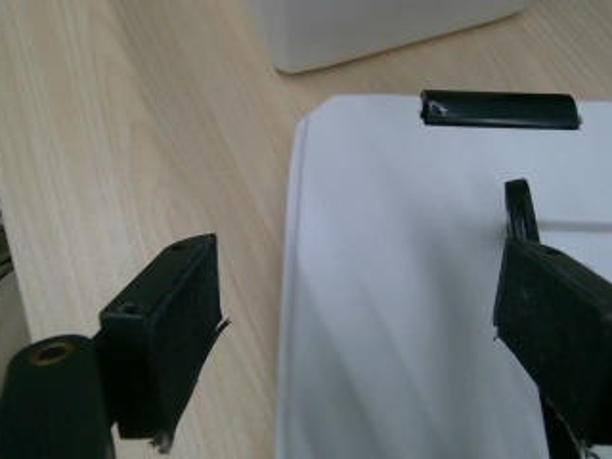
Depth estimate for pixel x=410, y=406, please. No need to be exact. about 14 centimetres
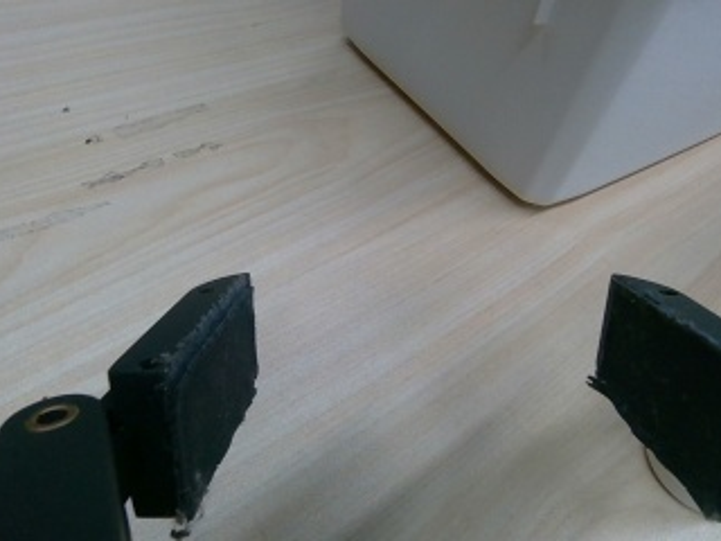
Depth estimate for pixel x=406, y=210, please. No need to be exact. about 19 centimetres
